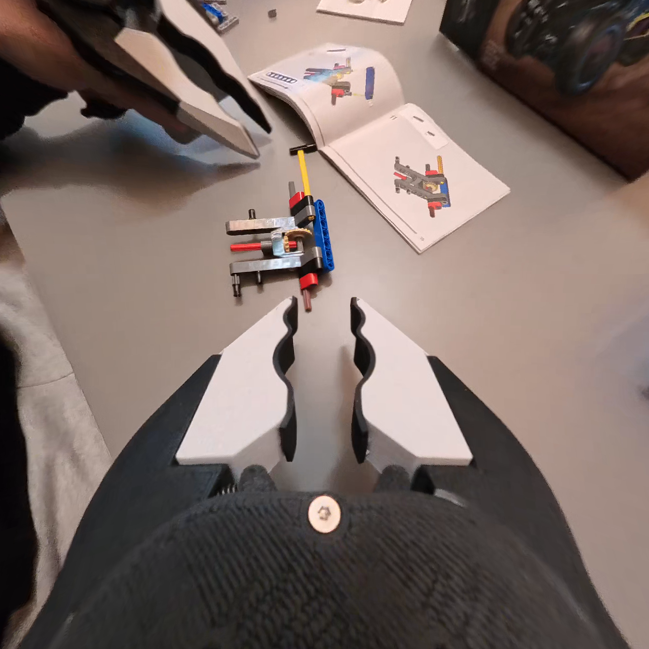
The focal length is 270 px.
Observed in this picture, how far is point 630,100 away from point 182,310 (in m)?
0.371

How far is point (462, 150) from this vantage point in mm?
247

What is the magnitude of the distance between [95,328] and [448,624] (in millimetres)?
237

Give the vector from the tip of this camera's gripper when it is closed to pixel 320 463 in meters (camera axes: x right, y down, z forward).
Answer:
(-0.003, 0.097, 0.009)

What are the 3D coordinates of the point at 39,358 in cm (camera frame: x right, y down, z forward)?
(-26.2, 3.1, 25.0)

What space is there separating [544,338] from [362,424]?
183mm

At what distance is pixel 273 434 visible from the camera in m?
0.068

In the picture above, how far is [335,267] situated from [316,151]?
0.122 metres

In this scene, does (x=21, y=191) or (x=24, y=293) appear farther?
(x=24, y=293)

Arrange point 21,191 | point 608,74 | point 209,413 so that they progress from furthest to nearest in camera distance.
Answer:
point 21,191
point 608,74
point 209,413

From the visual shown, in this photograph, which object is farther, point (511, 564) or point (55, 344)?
point (55, 344)

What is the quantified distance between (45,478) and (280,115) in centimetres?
36.8

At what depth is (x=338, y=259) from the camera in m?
0.210

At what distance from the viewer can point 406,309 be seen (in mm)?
195

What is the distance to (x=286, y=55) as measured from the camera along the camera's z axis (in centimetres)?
29.5

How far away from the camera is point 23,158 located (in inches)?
9.65

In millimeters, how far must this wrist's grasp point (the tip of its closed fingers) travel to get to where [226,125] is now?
167

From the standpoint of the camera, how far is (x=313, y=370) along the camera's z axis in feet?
0.594

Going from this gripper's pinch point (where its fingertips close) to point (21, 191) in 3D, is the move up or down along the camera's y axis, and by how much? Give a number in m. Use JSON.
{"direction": "up", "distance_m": 0.099}

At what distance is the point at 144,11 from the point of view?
189 mm

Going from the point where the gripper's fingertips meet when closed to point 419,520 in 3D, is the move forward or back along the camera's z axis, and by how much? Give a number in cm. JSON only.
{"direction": "back", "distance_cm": 10.4}

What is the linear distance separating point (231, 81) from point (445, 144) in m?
0.188

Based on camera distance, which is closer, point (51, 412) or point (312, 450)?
point (312, 450)

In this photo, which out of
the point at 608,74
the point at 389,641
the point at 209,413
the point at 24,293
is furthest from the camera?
the point at 24,293

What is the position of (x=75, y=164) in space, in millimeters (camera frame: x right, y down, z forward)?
(-222, -143, 243)

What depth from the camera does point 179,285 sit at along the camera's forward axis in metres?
0.202

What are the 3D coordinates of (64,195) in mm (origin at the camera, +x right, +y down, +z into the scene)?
(-221, -109, 231)
